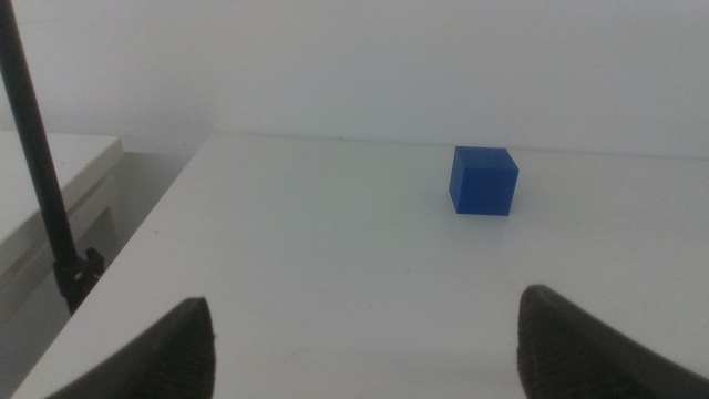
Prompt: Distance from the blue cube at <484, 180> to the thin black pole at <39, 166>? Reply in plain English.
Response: The distance is about 0.391 metres.

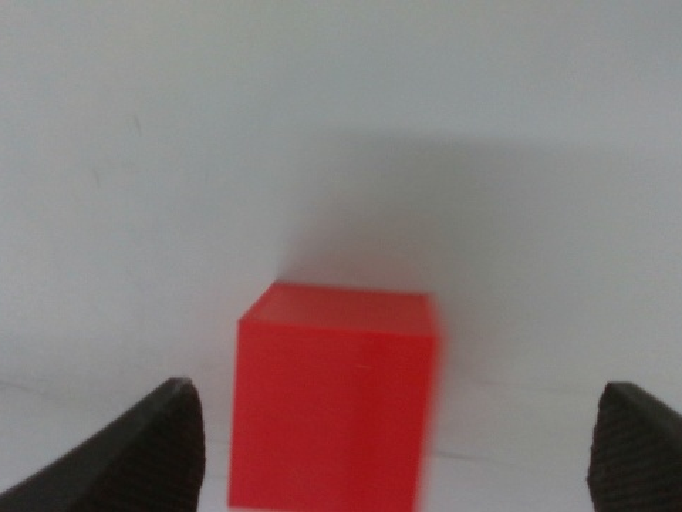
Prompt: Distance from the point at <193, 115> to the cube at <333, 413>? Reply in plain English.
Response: The distance is about 0.096 metres.

